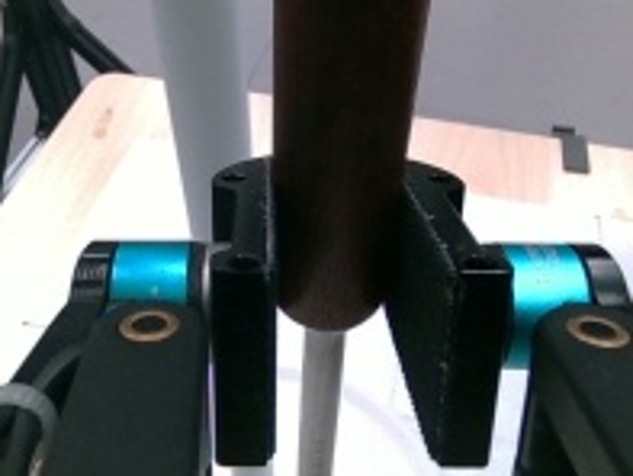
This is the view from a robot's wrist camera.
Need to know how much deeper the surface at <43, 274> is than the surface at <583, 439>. The surface at <43, 274> is farther by 440 millimetres.
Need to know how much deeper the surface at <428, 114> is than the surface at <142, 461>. The surface at <428, 114> is farther by 1519 millimetres.
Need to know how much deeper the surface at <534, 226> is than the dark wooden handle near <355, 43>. The surface at <534, 226> is farther by 458 millimetres.
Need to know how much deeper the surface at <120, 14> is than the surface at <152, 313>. The surface at <120, 14> is farther by 1752 millimetres.
